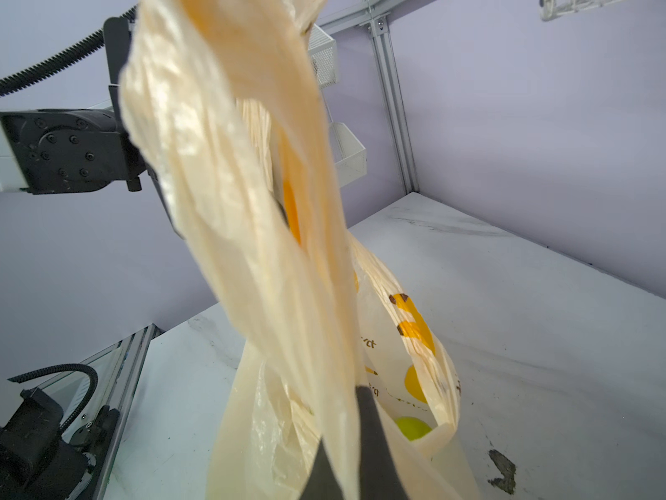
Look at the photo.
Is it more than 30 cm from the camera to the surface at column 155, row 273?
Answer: yes
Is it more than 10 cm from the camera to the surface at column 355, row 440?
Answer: no
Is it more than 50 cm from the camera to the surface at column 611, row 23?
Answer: no
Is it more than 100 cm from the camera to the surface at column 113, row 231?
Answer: no
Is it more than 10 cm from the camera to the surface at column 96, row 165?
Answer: yes
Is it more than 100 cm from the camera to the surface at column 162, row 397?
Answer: no
